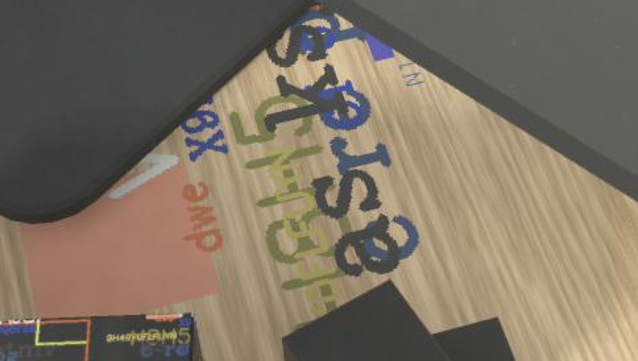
(1) Could you estimate how far the point at (186, 90) is from the camera? Answer in mm.
Solution: 496 millimeters
(2) What's farther from the viewpoint: the point at (539, 78) or the point at (429, 158)?
Solution: the point at (429, 158)
(3) What's the camera depth reading for the point at (33, 189)? Answer in mm.
Solution: 474 millimeters
(4) how far away is the point at (429, 158) from the point at (186, 90)
Answer in mm.
Solution: 91 millimeters
(5) Tell me the distance between the point at (301, 286) and the point at (539, 78). Answer in mm.
Solution: 142 millimeters
(6) Give an estimate of the distance between the point at (33, 189) and the point at (388, 40). Answer in mm.
Solution: 153 millimeters
(7) Which is more close to camera, the point at (388, 40) or the point at (233, 229)?
Solution: the point at (388, 40)
